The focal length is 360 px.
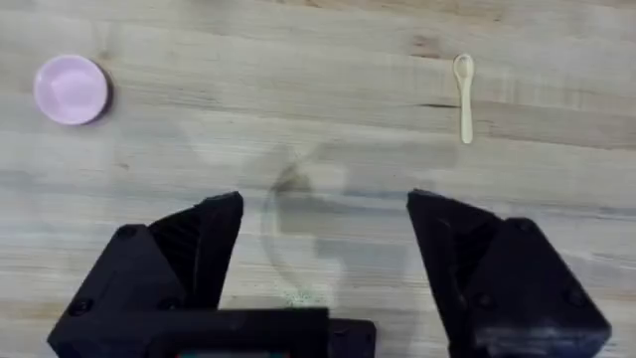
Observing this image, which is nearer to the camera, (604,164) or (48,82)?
(48,82)

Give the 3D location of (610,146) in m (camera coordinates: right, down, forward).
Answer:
(0.376, -0.036, 0.473)

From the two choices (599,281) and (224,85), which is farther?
(599,281)

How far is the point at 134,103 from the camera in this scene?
42.7 cm

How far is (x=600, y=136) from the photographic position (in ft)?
1.548

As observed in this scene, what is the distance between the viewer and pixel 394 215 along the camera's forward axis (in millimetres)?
455

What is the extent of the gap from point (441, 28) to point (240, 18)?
0.806 ft

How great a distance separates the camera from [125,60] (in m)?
0.425

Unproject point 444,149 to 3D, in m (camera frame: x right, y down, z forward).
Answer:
(0.154, -0.030, 0.457)

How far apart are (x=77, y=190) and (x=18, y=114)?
0.108m

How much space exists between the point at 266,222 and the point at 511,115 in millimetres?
336

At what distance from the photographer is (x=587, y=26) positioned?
46.5 centimetres

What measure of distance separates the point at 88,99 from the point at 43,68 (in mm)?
57

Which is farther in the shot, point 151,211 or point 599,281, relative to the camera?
point 599,281

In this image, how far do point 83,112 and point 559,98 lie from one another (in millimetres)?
581

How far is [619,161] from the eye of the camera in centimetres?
47.5

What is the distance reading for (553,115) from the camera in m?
0.466

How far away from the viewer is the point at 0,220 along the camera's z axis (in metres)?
0.420

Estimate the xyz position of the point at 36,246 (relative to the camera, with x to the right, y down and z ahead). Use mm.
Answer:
(-334, 84, 424)

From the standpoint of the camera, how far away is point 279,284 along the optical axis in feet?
1.468

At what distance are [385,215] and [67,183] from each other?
380 mm
